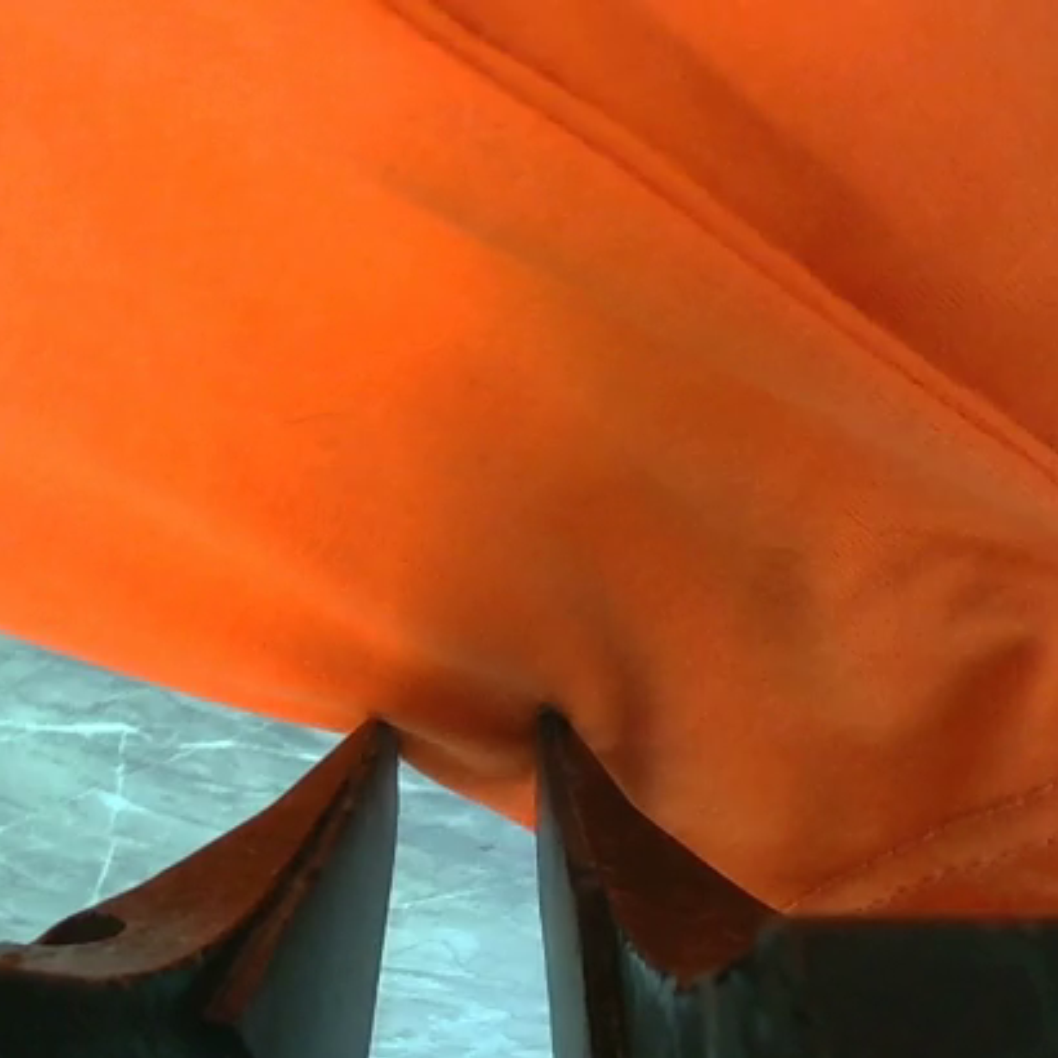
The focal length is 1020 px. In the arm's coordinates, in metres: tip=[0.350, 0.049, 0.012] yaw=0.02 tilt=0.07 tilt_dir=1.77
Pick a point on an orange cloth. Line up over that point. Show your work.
Orange cloth: pixel (765, 385)
Going straight down, the gripper lands at: (464, 740)
Offset right in the image ≈ 0.035 m
Offset up in the image ≈ 0.057 m
Image right, in the arm's axes = (cos(yaw), sin(yaw)) = (cos(0.02), sin(0.02)) = (1.000, 0.020)
Image up, in the arm's axes = (-sin(yaw), cos(yaw)) = (-0.020, 1.000)
Move = offset right × image right + offset up × image up = 0.035 × (1.000, 0.020) + 0.057 × (-0.020, 1.000) = (0.034, 0.058) m
Target = tip + move = (0.350, 0.049) + (0.034, 0.058) = (0.384, 0.107) m
Length of the move = √(0.034² + 0.058²) = 0.067 m
Lined up before the move (within 0.02 m)? 0.067 ≥ 0.02, so no
